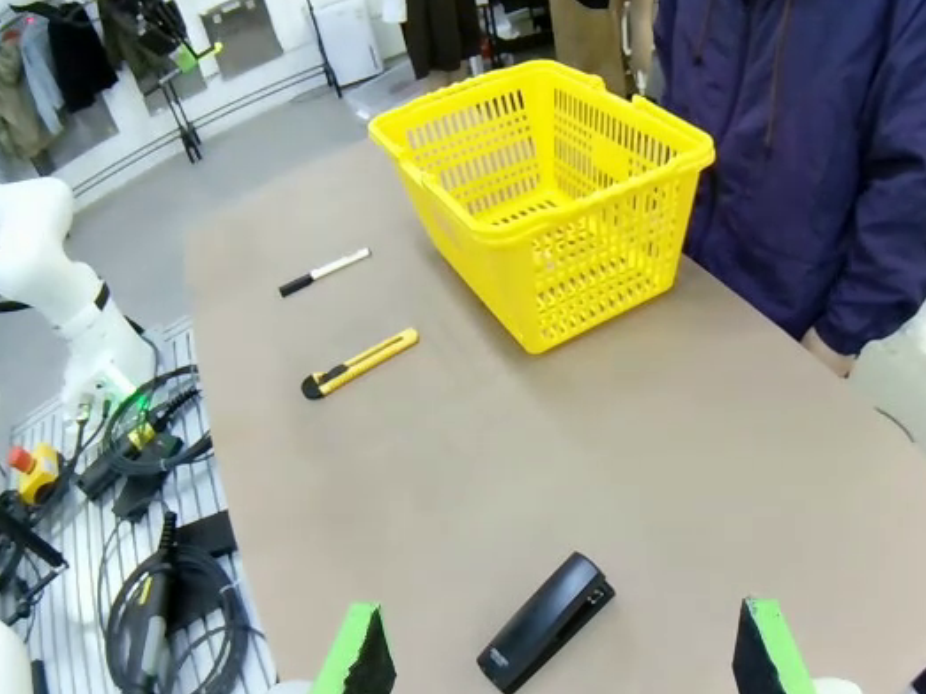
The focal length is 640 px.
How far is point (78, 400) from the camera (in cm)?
85.6
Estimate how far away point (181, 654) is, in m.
0.644
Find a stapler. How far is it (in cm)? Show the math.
Location: (546, 622)
Edge pixels: (489, 678), (598, 569)
Apparent span = sqrt((598 - 489)**2 + (678 - 569)**2) = 154 px
Real span ~ 11.3 cm
Depth = focal length * real span / apparent span = 640 * 11.3 / 154 = 47.0 cm
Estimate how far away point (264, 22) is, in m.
3.225
